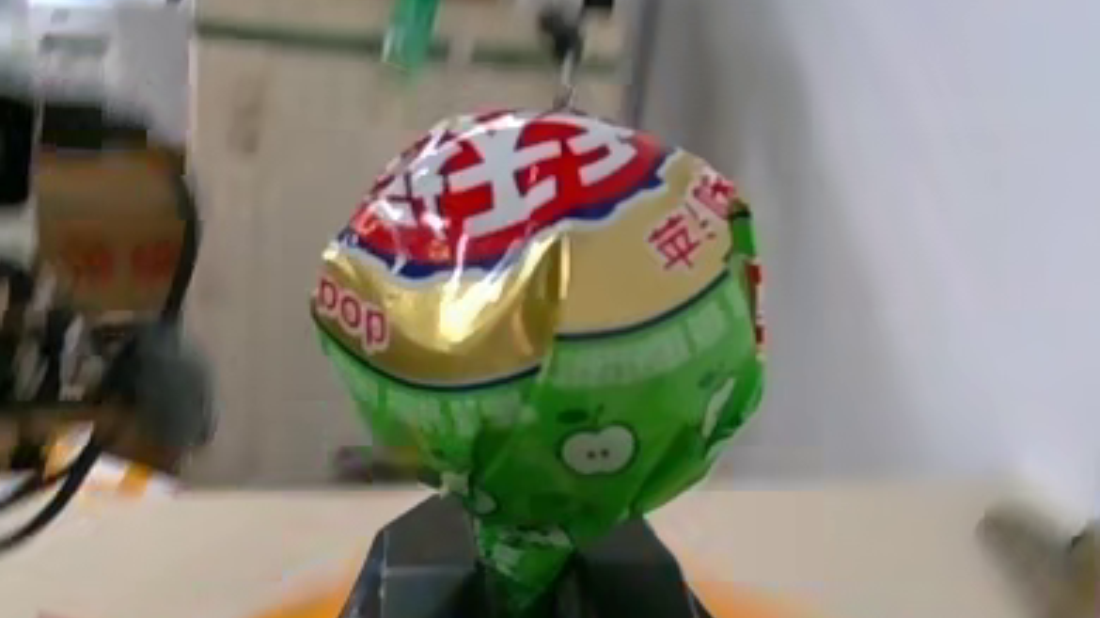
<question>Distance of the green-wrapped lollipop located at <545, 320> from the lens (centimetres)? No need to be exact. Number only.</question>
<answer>7</answer>
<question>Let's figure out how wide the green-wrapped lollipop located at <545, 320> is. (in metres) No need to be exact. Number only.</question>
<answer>0.03</answer>
